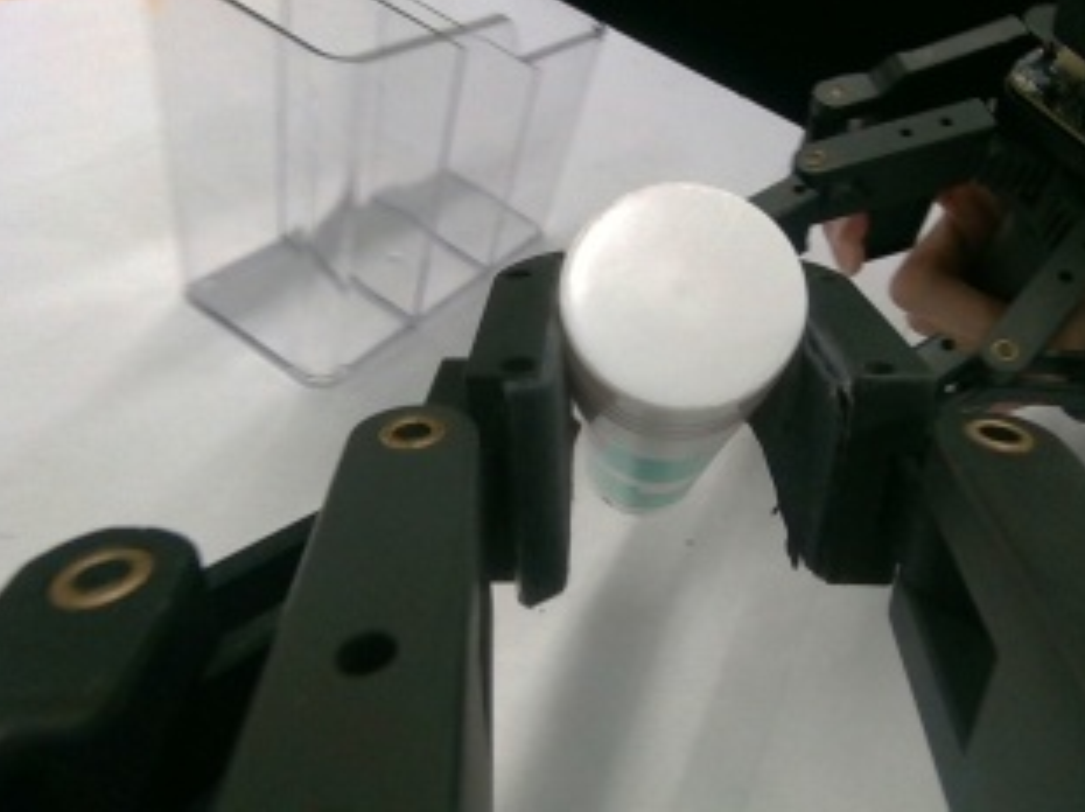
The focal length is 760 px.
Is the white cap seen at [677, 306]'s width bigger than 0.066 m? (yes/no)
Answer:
No.
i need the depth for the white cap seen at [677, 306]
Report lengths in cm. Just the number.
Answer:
9.3
